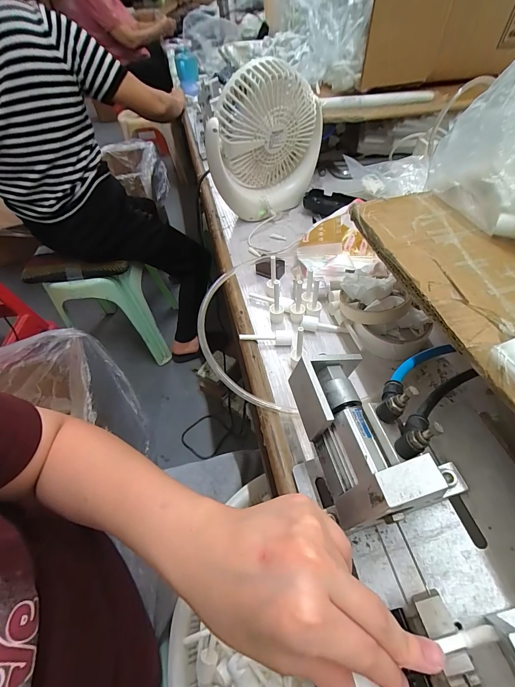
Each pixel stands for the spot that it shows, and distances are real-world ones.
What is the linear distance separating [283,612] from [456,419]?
19.8 cm

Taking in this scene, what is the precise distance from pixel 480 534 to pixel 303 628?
152 millimetres

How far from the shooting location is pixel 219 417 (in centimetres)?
109.4

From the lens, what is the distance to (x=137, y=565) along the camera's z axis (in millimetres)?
368

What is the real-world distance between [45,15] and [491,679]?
3.538 feet

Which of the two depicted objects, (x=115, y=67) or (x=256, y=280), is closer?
(x=256, y=280)

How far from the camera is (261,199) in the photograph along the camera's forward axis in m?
0.543

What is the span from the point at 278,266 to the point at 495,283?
0.288 metres

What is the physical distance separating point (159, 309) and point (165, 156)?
134.4 centimetres

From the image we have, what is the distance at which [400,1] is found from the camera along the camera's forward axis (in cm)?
52.2

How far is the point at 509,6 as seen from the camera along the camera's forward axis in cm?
57.9

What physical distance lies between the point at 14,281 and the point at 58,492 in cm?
194.3

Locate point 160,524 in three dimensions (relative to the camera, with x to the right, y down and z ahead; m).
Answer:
(-0.060, 0.112, 0.198)

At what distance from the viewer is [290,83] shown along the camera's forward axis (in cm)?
44.9

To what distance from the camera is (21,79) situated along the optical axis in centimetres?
63.2

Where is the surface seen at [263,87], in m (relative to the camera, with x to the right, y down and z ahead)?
(0.009, -0.375, 0.449)

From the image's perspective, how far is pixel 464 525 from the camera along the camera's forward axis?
0.711 ft

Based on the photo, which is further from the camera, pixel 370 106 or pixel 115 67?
pixel 115 67

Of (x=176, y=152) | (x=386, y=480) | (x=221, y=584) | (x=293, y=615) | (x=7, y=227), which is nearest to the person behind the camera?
(x=293, y=615)

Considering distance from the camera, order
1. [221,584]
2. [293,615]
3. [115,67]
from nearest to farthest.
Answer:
[293,615], [221,584], [115,67]

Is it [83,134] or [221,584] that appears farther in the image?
[83,134]

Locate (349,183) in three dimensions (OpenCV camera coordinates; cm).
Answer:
(18.9, -33.0, 63.1)

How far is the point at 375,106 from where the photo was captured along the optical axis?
56.9 cm
